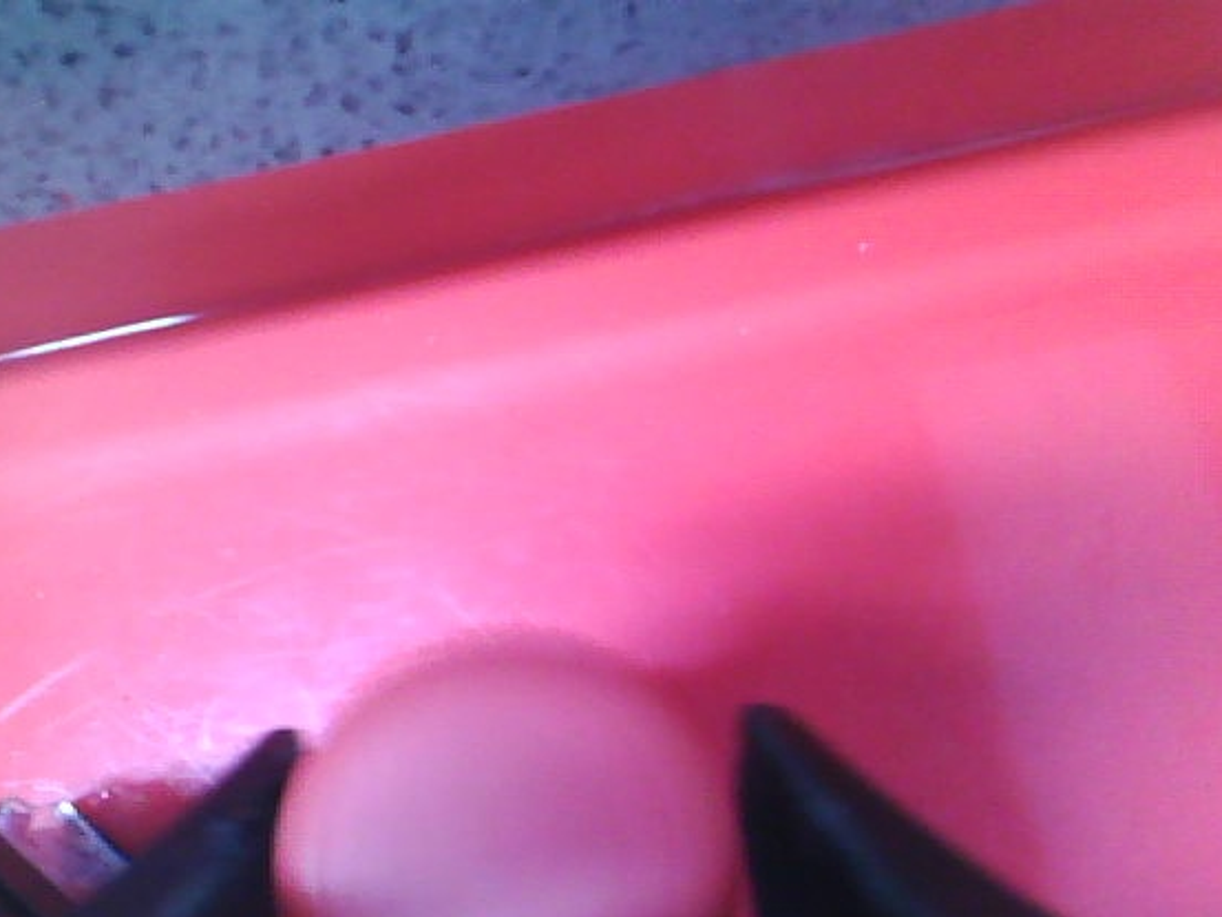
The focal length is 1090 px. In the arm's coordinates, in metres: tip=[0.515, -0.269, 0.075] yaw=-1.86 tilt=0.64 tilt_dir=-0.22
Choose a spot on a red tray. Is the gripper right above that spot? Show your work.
Red tray: pixel (862, 451)
Spot straight below the gripper: (542, 803)
Error right in the image ~ 0.048 m
Error up in the image ~ 0.052 m
Image right, in the arm's axes = (cos(yaw), sin(yaw)) = (cos(-1.86), sin(-1.86)) = (-0.285, -0.958)
Image up, in the arm's axes = (-sin(yaw), cos(yaw)) = (0.958, -0.285)
Move = error right * image right + error up * image up = 0.048 * (-0.285, -0.958) + 0.052 * (0.958, -0.285) = (0.036, -0.061) m
Target = tip + move = (0.515, -0.269) + (0.036, -0.061) = (0.551, -0.330) m
Length of the move = sqrt(0.036**2 + (-0.061)**2) = 0.071 m
Lined up (within 0.02 m)? 0.071 >= 0.02, so no
